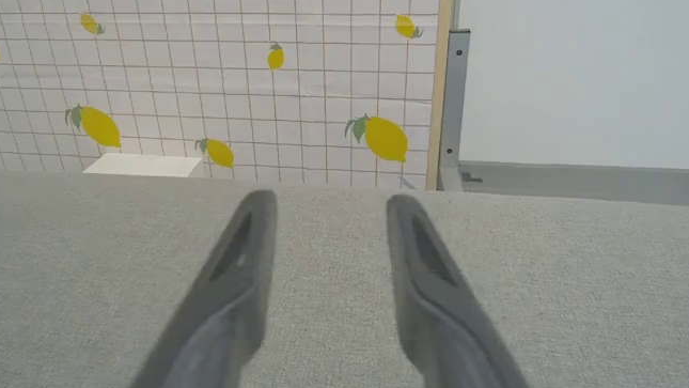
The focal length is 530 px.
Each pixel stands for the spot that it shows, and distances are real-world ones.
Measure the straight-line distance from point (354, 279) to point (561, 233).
As the crow flies, point (354, 279) to point (561, 233) is 0.178 m.
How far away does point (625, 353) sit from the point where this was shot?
The distance between the lens and point (625, 353) is 0.317 m.
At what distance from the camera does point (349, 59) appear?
The distance between the lens and point (349, 59) is 0.917 m.
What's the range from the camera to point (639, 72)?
Point (639, 72) appears at a camera distance of 1.053 m.
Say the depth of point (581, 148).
The z-distance from the camera to point (581, 148) is 1.142 m.
